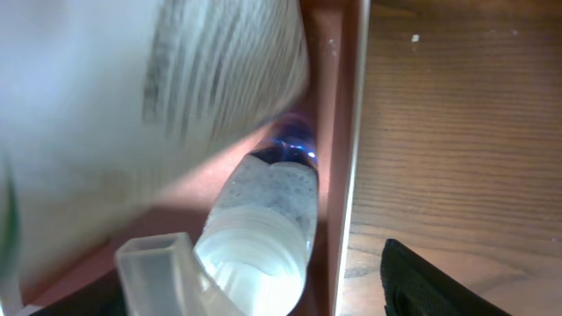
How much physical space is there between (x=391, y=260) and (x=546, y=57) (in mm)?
194

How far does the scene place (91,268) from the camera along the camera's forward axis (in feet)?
0.719

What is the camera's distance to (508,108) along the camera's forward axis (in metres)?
0.192

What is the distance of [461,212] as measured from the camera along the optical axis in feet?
0.693

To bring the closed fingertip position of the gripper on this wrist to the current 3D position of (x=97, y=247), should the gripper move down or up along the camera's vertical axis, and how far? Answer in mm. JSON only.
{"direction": "down", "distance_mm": 42}

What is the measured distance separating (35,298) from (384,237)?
243mm

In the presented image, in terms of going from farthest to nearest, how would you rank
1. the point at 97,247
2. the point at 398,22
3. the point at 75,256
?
the point at 97,247 > the point at 75,256 > the point at 398,22

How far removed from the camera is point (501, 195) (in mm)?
205

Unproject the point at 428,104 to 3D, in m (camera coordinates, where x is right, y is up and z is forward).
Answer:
(0.105, 0.037, 0.197)

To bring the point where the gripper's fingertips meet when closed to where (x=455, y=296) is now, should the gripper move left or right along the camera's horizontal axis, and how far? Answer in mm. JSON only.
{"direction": "right", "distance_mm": 38}

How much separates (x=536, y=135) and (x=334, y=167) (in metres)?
0.139

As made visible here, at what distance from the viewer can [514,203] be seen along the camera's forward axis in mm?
206

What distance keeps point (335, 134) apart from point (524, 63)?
0.426 ft

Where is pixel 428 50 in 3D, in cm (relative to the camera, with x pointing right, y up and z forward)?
(10.1, 7.1, 18.9)

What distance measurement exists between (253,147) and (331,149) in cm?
5.8

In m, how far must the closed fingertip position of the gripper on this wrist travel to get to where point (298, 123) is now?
0.131

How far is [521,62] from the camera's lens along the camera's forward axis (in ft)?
0.607

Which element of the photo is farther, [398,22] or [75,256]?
[75,256]

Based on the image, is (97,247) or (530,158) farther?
(97,247)

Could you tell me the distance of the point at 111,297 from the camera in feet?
0.211

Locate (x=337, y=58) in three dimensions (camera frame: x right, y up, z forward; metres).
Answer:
(0.041, 0.068, 0.197)

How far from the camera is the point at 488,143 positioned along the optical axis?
7.81 inches

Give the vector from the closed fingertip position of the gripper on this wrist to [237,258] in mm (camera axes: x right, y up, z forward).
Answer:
(-15, -2, 8)

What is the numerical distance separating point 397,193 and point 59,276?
9.87 inches

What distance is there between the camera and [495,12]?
0.181 m

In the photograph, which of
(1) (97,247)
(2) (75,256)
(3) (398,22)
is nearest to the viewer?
(3) (398,22)
